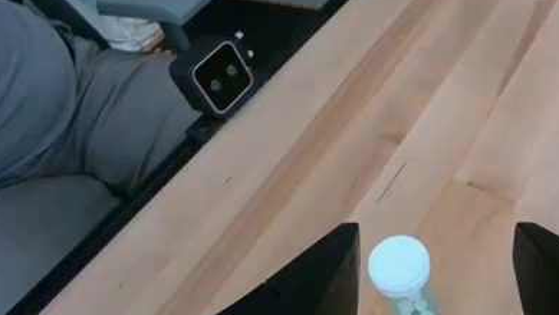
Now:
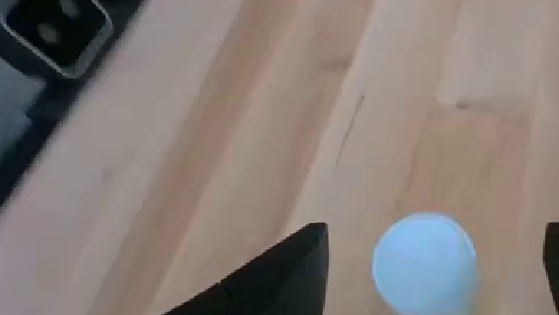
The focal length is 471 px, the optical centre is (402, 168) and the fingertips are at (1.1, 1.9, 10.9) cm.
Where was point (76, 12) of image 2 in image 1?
[234, 72]
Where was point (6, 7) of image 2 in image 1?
[196, 65]
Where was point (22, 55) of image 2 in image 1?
[196, 96]
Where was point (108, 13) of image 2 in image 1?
[253, 76]
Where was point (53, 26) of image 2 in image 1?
[220, 81]
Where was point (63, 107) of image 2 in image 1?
[211, 133]
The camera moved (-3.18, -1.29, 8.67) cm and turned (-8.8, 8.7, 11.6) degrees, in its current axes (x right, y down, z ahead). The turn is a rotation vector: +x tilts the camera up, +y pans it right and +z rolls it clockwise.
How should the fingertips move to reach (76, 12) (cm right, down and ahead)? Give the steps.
In image 1: (234, 72)
Lens distortion: small, but there's too little parallax to triangulate reliably
Estimated depth ~ 24.1 cm
Right of the camera ~ -16.9 cm
Down from the camera ~ -8.1 cm
From the fingertips = (right, down, depth) - fingertips = (-16.9, -8.1, 24.1) - (1.1, 1.9, 10.9) = (-18.0, -10.0, 13.2) cm
Would closing now pinch that exact spot? no
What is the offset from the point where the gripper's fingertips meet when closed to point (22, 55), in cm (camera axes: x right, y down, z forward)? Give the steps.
In image 1: (196, 96)
Lens distortion: too large to triangulate
Estimated depth ~ 22.7 cm
Right of the camera ~ -18.6 cm
Down from the camera ~ -5.6 cm
From the fingertips = (right, down, depth) - fingertips = (-18.6, -5.6, 22.7) - (1.1, 1.9, 10.9) = (-19.7, -7.5, 11.8) cm
Would closing now pinch that exact spot? no
